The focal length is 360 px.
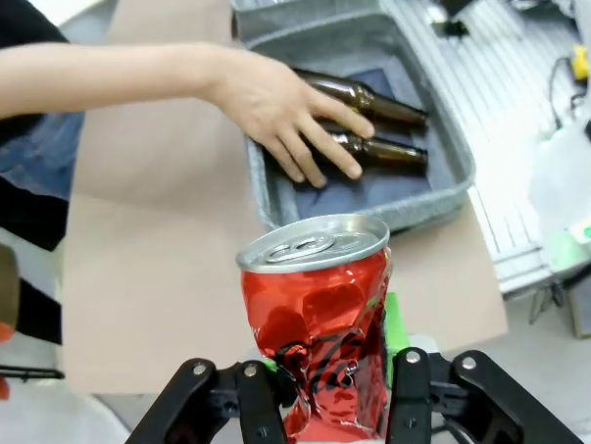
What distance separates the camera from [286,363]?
106 mm

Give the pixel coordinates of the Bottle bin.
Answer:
[437, 188]

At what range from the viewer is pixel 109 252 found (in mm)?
470

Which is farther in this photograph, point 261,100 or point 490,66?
point 490,66

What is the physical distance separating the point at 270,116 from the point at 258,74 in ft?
0.145

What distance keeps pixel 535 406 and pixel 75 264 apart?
575 mm

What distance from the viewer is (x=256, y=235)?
0.431 m

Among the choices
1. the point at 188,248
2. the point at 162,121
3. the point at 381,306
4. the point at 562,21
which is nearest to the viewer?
the point at 381,306

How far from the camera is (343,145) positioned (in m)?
0.389

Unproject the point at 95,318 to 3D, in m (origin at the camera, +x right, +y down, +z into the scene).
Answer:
(-0.286, 0.137, 0.440)

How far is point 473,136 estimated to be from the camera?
0.571m

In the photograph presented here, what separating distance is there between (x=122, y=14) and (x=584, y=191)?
101.7cm

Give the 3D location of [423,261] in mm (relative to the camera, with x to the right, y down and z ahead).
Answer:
(145, 44, 382)

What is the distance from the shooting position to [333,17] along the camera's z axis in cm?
42.4

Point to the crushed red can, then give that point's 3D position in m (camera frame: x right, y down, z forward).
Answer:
[320,324], at (0.007, 0.031, 0.104)

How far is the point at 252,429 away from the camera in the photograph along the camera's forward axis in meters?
0.078

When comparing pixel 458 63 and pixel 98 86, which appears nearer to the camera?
pixel 98 86

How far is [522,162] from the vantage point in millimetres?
531

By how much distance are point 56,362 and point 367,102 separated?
1.626 metres
